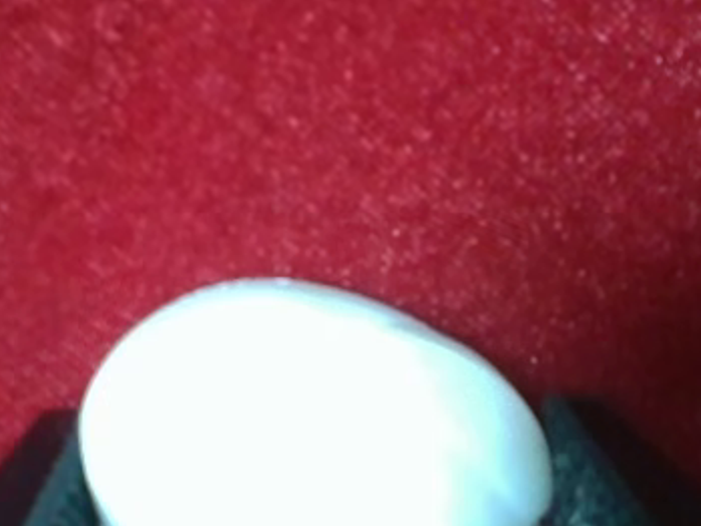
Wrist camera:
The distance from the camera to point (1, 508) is 9.5cm.
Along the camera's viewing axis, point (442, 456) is 10.6cm out.
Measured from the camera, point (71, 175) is 11.7cm away.
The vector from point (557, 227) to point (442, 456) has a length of 2.8cm.
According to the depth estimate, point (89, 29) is 11.2cm from the camera.
